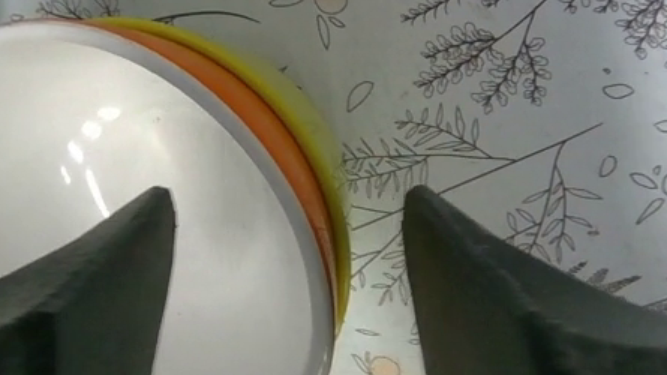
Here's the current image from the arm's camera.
Input: How far is the yellow-green bowl at (282, 105) from me, looking through this camera?
Options: 9.4 inches | 16.2 inches | 5.4 inches | 3.1 inches
Output: 5.4 inches
Input: How far is the white-inside bowl at (57, 122) from me, looking through this camera?
Options: 7.1 inches | 2.4 inches | 1.4 inches | 4.1 inches
Output: 7.1 inches
Input: How far is the orange bowl at (225, 84) from me, looking through this camera?
Options: 3.5 inches | 5.0 inches
Output: 5.0 inches
Input: Compared with the jaws, is the white-inside bowl at (57, 122) on the left or the right?
Options: right | left
Output: left
Input: In the photo, does the orange bowl at (225, 84) appear to the left of the hand?
Options: Yes | No
Output: Yes
